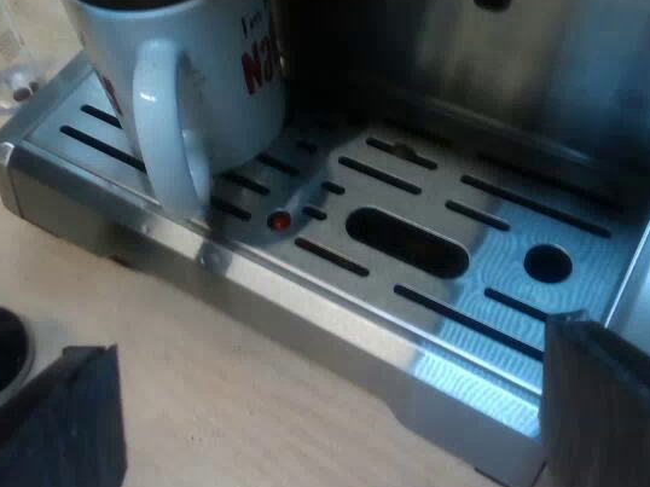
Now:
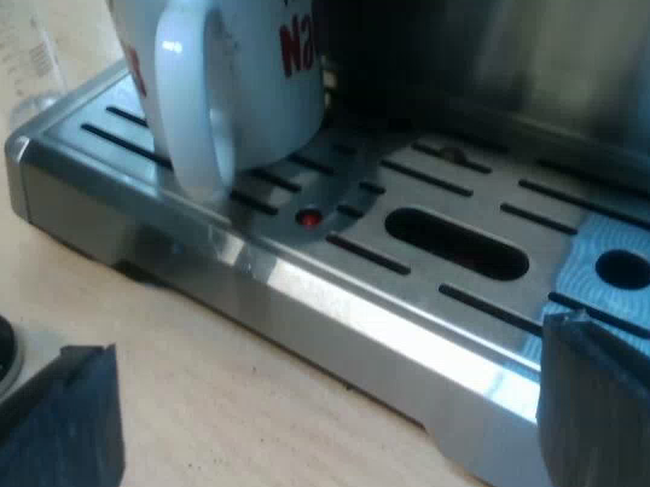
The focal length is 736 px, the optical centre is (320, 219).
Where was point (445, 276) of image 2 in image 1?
[399, 276]
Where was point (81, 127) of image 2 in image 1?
[60, 130]
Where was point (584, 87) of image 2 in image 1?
[519, 93]
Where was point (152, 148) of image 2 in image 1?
[127, 150]
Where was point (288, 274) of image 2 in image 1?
[264, 278]
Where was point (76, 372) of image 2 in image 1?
on the gripper
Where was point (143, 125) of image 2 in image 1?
[116, 125]
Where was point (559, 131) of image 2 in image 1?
[499, 124]
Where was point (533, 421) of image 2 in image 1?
[471, 405]
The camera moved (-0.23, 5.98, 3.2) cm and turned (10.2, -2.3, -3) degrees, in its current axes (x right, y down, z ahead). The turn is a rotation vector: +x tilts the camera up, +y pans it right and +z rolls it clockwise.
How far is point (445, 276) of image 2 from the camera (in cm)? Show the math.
In image 1: (399, 276)
Lens distortion: small
Corrected for the turn = (399, 276) rotated by (-10.2, 2.3, 3) degrees = (425, 417)
Disparity in y = 417 - 276 = 141 px
Pixels from centre = 417 - 219 = 198 px
Depth = (focal length * move down - pixels from centre * move ahead) / disparity = (736 * 5.98 - 198 * 3.2) / 141 = (4401.28 - 633.6) / 141 = 3767.68 / 141 = 26.7 cm
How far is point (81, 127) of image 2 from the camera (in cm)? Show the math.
In image 1: (60, 130)
Lens distortion: small
Corrected for the turn = (60, 130) rotated by (-10.2, 2.3, 3) degrees = (96, 249)
Disparity in y = 249 - 127 = 122 px
Pixels from centre = 249 - 219 = 30 px
Depth = (focal length * move down - pixels from centre * move ahead) / disparity = (736 * 5.98 - 30 * 3.2) / 122 = (4401.28 - 96) / 122 = 4305.28 / 122 = 35.3 cm
